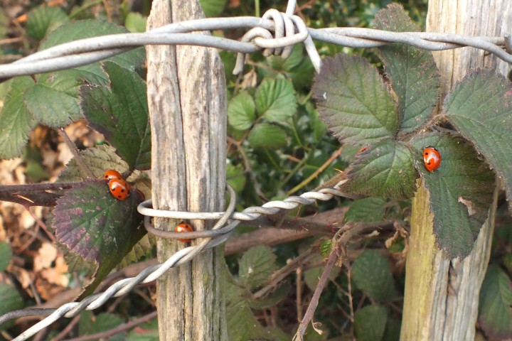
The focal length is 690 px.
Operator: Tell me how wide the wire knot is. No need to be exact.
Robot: About 20 mm.
